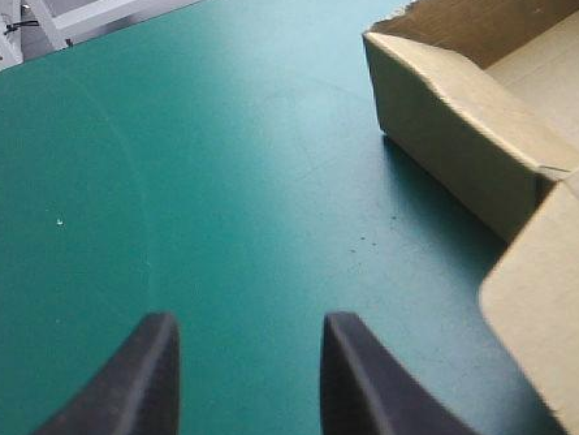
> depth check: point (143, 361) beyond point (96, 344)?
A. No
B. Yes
A
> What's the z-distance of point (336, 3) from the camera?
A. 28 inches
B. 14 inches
A
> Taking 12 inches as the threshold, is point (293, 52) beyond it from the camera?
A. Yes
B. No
A
